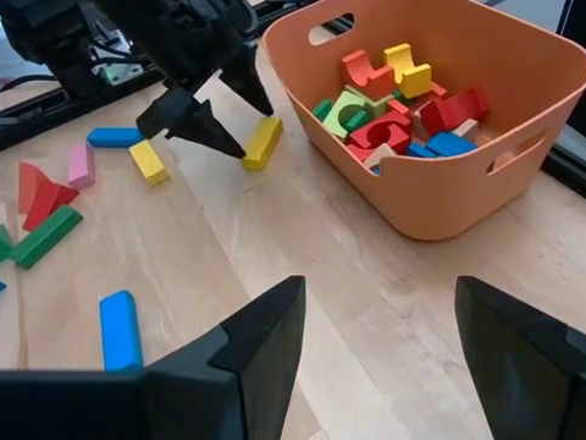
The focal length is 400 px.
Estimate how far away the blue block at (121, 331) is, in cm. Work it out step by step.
True span ≈ 2.9 cm
Opposite edges: (102, 334), (138, 329)
Span in the image = √((138 - 102)² + (334 - 329)²) = 36 px
Distance = focal length × true span / span in the image = 400 × 2.9 / 36 = 32.2 cm
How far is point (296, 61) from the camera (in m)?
0.423
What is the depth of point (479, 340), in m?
0.090
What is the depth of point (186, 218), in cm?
41.7
